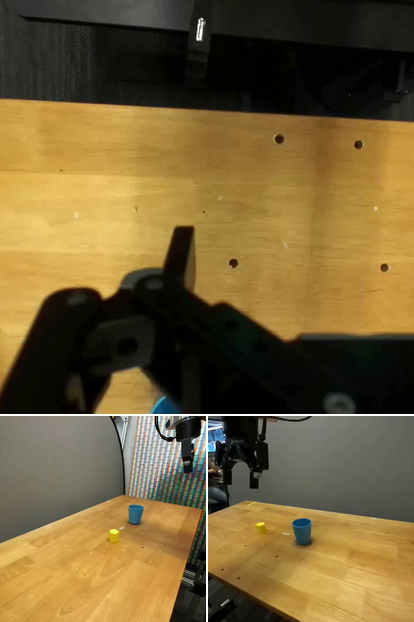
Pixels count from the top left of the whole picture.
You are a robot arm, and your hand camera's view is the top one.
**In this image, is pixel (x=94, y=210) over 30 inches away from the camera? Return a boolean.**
false

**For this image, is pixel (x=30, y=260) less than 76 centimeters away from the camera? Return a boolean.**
true

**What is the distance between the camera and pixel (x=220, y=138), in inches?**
16.6 inches

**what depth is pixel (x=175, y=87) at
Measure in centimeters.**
119.7 centimeters

